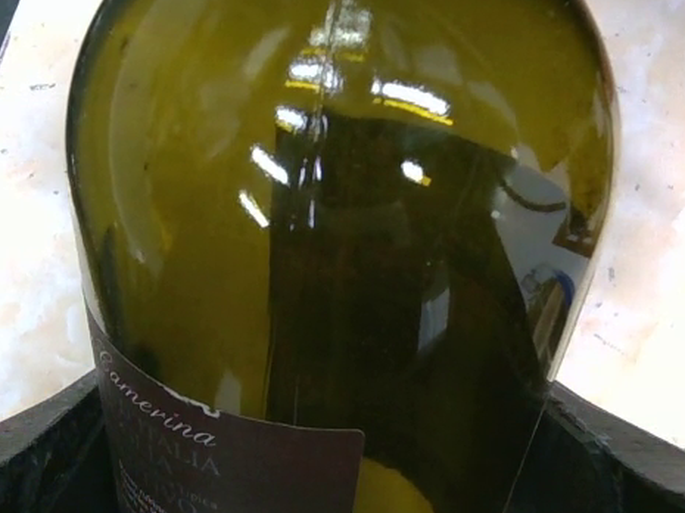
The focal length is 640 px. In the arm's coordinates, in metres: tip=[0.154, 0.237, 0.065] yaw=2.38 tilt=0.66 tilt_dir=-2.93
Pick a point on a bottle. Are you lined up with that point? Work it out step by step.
Bottle: at (333, 182)
Spot straight below the gripper: (322, 361)
Error right in the picture ~ -0.028 m
Error up in the picture ~ 0.057 m
Picture right, in the arm's axes = (cos(yaw), sin(yaw)) = (cos(2.38), sin(2.38)) = (-0.724, 0.690)
Picture up, in the arm's axes = (-sin(yaw), cos(yaw)) = (-0.690, -0.724)
Move = error right * picture right + error up * picture up = -0.028 * (-0.724, 0.690) + 0.057 * (-0.690, -0.724) = (-0.019, -0.061) m
Goal = tip + move = (0.154, 0.237) + (-0.019, -0.061) = (0.135, 0.176) m
Length of the move = sqrt((-0.019)**2 + (-0.061)**2) = 0.064 m
Lined up (within 0.02 m)? 0.064 >= 0.02, so no
